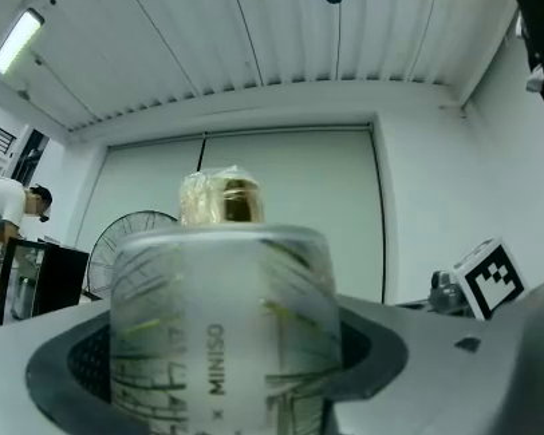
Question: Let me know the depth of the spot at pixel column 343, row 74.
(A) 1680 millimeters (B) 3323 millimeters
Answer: A

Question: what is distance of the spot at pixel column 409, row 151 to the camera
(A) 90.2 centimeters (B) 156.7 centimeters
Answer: B

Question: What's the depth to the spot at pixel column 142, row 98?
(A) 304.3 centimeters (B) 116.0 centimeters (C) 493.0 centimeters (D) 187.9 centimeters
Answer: D

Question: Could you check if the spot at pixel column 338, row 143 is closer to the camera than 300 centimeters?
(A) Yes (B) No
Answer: A

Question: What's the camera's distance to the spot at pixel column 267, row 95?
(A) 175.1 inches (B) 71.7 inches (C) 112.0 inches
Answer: B

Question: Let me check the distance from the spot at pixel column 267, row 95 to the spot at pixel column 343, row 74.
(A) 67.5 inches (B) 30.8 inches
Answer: B

